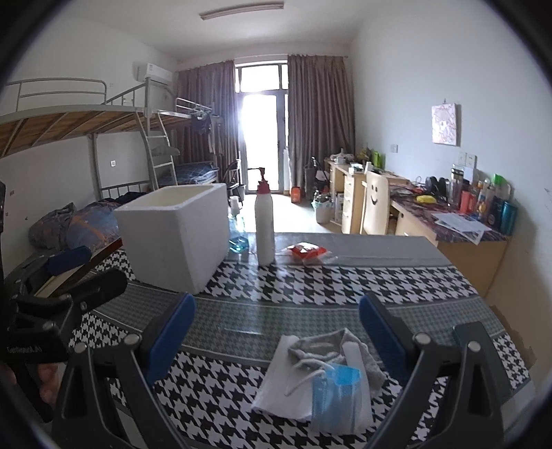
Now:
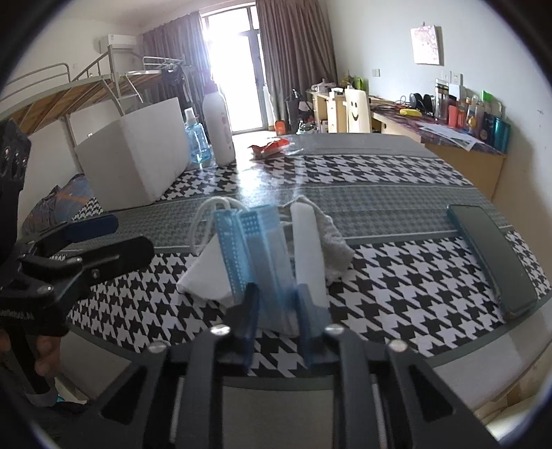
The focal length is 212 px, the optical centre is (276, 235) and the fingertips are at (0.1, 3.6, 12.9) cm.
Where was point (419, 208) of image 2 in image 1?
[431, 329]
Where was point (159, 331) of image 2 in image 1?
[233, 431]
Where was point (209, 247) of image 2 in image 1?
[278, 371]
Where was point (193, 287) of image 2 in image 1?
[270, 409]
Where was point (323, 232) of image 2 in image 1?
[365, 363]
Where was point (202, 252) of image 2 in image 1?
[268, 371]
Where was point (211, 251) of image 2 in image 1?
[280, 375]
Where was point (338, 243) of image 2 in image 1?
[375, 370]
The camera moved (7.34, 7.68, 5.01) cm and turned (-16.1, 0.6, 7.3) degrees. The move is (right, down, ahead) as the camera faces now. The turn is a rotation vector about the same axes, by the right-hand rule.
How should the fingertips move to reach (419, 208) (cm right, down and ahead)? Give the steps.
Same point in image 1: (431, 329)
Lens distortion: too large to triangulate
Depth ≈ 21.8 cm
Right of the camera ≈ 17.7 cm
Down from the camera ≈ -3.4 cm
Offset = (right, down, depth) - fingertips = (17.7, -3.4, 21.8) - (0.1, 3.6, 12.9) = (17.6, -7.0, 8.9) cm
Between the fingers? no
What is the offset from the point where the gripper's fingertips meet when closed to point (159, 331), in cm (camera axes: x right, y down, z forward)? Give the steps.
Same point in image 1: (233, 431)
Lens distortion: too large to triangulate
Depth ≈ 14.1 cm
Right of the camera ≈ -9.6 cm
Down from the camera ≈ 7.9 cm
Offset = (right, down, depth) - fingertips = (-9.6, 7.9, 14.1) - (0.1, 3.6, 12.9) = (-9.7, 4.3, 1.2) cm
Between the fingers? no
